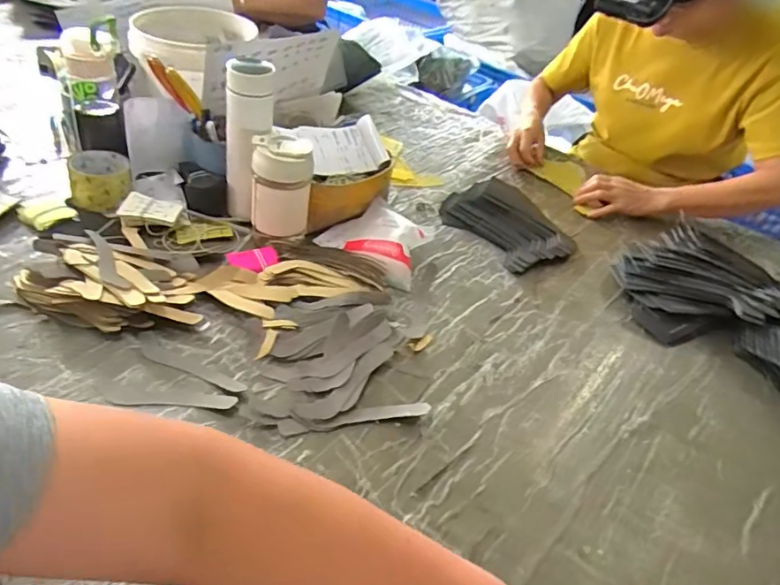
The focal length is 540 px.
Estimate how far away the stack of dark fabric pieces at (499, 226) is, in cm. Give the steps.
Edges: (466, 189), (564, 260)
Physical size ≈ 20.5 cm
Size in pixels = √((564 − 466)² + (260 − 189)²) = 121 px
Depth = focal length × physical size / size in pixels = 540 × 20.5 / 121 = 91.5 cm
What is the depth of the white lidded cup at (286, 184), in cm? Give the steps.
Edges: (285, 134), (275, 237)
Physical size ≈ 14.6 cm
Size in pixels = √((285 − 275)² + (237 − 134)²) = 103 px
Depth = focal length × physical size / size in pixels = 540 × 14.6 / 103 = 76.5 cm
